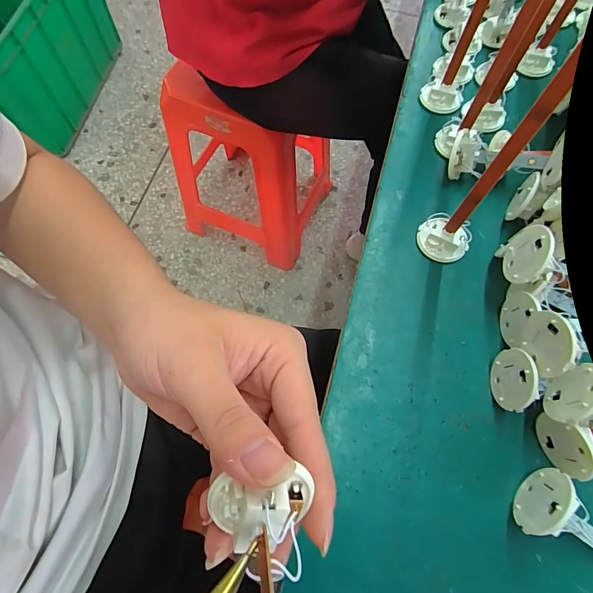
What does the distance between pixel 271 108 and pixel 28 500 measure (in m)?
0.595

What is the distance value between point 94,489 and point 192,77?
0.759 m

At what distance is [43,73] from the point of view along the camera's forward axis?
1130 millimetres

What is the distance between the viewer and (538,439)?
23.8cm

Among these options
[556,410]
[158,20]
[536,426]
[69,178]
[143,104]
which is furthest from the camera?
[158,20]

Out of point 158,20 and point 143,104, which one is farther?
point 158,20

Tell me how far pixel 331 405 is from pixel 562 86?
21.2 centimetres

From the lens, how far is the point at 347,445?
23.8cm

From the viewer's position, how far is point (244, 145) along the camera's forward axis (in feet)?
2.598

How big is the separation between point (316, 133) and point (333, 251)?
505 millimetres

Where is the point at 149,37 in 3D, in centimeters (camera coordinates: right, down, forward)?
(-60.6, -106.8, 152.4)

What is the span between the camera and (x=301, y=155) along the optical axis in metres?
1.285

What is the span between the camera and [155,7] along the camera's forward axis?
5.277 feet

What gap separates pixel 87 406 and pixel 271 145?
2.045 ft

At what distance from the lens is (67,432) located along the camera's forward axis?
0.930 feet

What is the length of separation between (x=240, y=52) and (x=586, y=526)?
65.5 cm

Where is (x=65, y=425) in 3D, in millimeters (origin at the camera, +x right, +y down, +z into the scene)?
(-177, 99, 284)

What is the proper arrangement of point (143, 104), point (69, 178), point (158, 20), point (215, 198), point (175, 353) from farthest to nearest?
point (158, 20), point (143, 104), point (215, 198), point (69, 178), point (175, 353)

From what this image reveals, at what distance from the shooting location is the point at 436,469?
0.234 m

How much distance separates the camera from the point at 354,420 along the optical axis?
0.245 m

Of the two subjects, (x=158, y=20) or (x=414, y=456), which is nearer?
(x=414, y=456)

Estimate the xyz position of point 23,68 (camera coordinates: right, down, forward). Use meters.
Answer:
(-0.788, -0.659, 1.068)

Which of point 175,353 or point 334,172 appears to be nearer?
point 175,353
